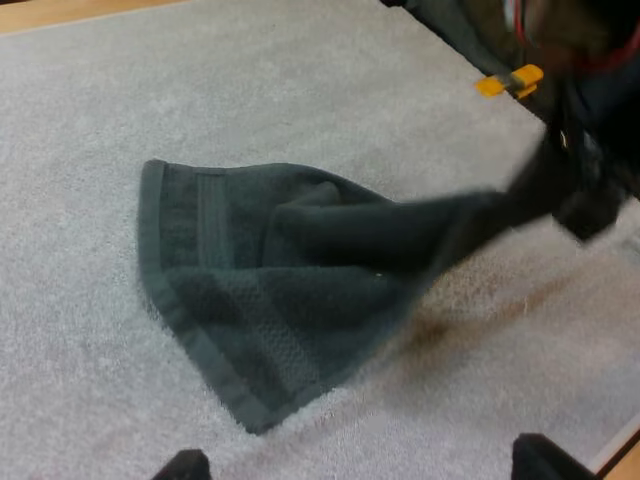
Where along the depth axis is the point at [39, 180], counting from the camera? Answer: Approx. 45.6 cm.
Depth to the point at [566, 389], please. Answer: Approx. 46.5 cm.
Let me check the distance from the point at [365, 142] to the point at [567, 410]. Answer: Approx. 28.5 cm.
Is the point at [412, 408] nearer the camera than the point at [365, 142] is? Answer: Yes.
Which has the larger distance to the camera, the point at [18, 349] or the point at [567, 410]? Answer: The point at [567, 410].
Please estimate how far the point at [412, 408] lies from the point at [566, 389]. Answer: Approx. 12.7 cm.
